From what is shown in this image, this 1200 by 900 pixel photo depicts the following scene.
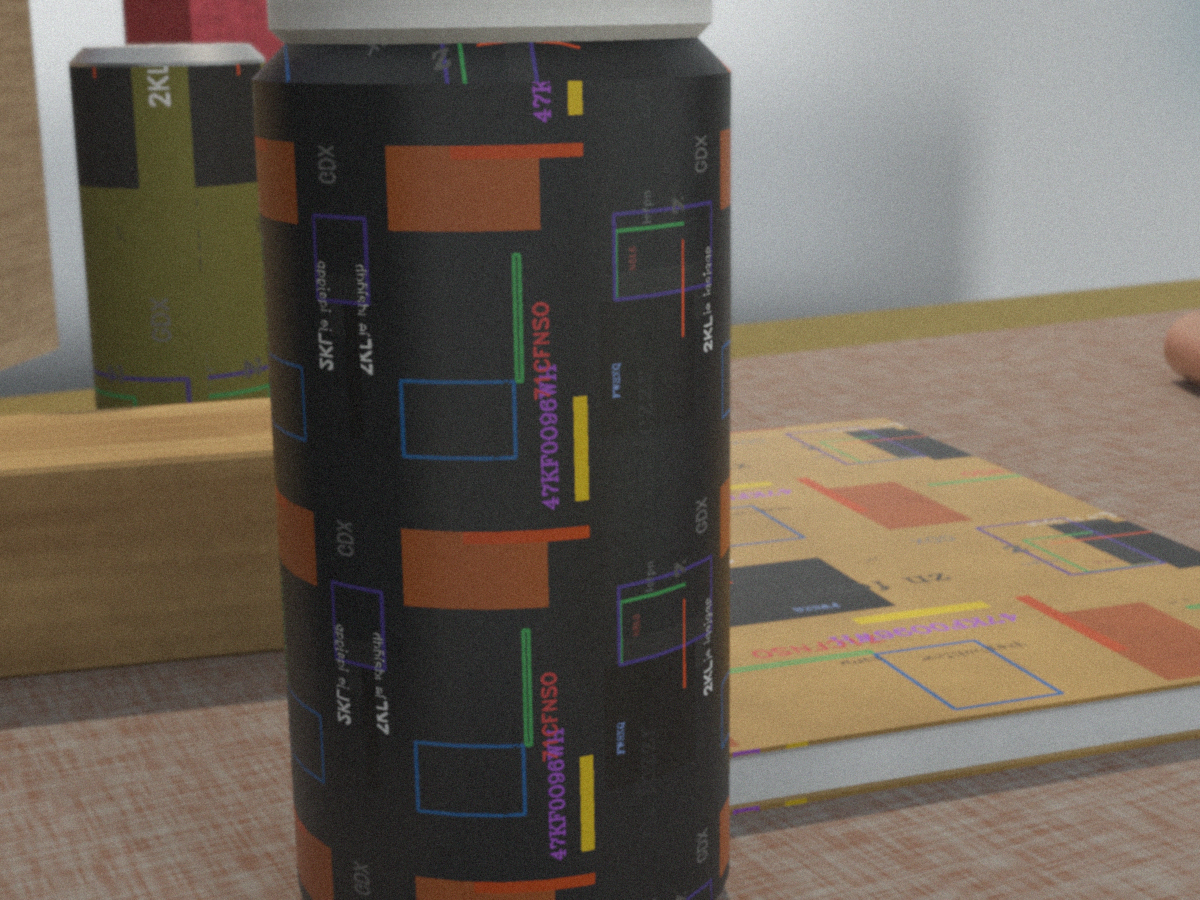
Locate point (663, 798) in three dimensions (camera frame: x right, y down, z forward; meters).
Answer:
(0.009, 0.051, 0.268)

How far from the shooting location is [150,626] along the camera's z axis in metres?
0.407

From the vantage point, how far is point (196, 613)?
0.409 metres

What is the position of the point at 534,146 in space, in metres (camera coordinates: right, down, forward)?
(-0.009, -0.040, 0.238)

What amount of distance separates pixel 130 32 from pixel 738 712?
161.8cm

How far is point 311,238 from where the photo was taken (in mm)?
250

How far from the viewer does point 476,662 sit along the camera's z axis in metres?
0.254

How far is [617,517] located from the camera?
0.254 metres

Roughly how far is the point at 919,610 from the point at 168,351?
22.0 cm

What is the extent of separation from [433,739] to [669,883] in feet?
0.144

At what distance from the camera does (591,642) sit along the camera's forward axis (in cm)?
25.6

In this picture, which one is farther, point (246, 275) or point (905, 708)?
point (246, 275)

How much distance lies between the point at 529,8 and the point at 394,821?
0.380 ft

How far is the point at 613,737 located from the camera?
0.261m

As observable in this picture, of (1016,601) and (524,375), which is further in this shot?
(1016,601)

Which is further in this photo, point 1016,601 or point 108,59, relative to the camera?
point 108,59

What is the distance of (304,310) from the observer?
0.832 ft
